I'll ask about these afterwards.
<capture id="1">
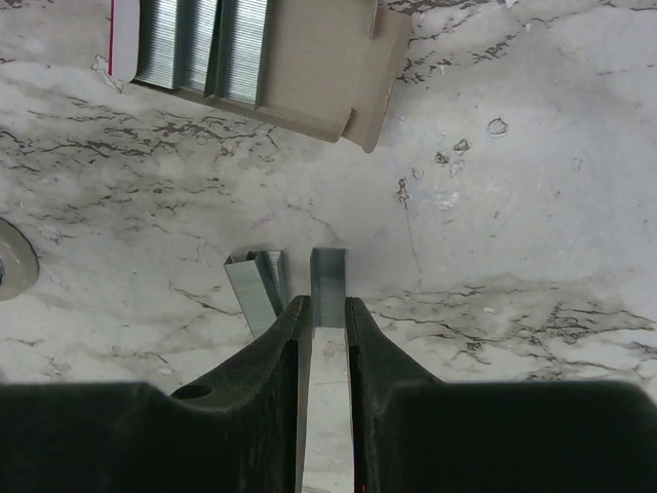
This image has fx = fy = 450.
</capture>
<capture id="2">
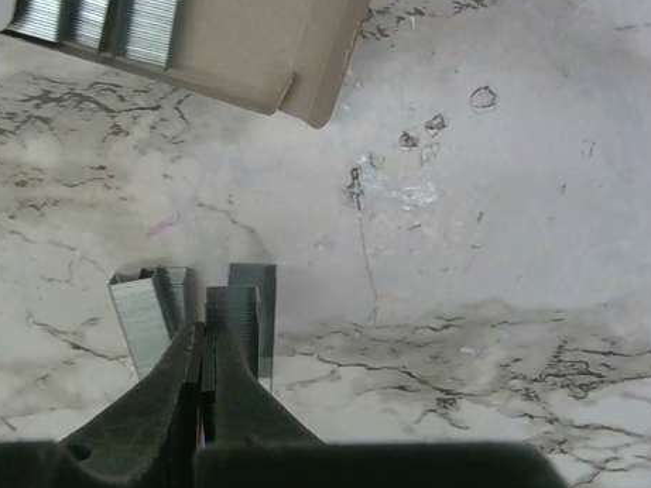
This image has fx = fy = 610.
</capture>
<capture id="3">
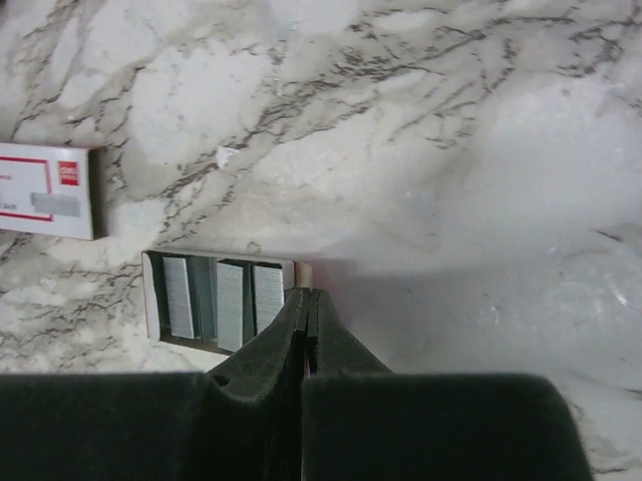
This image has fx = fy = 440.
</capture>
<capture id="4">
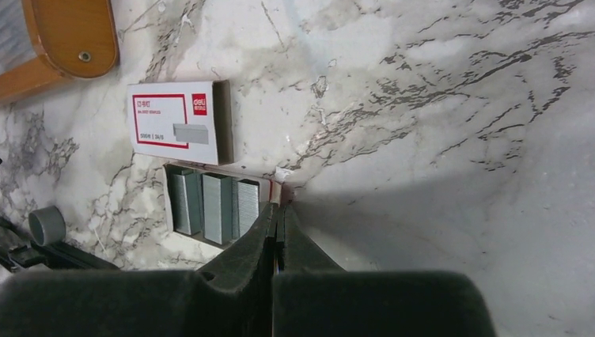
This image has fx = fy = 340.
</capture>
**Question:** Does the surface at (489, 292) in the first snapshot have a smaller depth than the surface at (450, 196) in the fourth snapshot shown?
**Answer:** no

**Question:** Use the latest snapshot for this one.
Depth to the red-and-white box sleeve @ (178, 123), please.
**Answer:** roughly 171 millimetres

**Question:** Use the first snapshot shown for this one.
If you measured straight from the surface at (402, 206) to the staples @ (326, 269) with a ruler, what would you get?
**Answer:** roughly 37 millimetres

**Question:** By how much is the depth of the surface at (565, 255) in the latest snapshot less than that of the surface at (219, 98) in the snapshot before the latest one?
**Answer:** 63 millimetres

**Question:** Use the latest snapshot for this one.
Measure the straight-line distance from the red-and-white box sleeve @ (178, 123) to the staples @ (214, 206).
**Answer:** roughly 45 millimetres

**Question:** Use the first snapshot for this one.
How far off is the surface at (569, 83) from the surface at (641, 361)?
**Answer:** roughly 116 millimetres

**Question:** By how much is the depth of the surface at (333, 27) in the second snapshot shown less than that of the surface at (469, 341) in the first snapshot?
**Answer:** 36 millimetres

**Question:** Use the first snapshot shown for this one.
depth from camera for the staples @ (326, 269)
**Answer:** roughly 165 millimetres

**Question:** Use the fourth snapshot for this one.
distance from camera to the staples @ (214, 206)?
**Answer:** roughly 175 millimetres

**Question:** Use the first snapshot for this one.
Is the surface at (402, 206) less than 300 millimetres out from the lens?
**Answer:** yes

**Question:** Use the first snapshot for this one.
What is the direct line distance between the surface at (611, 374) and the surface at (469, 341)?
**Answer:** roughly 61 millimetres

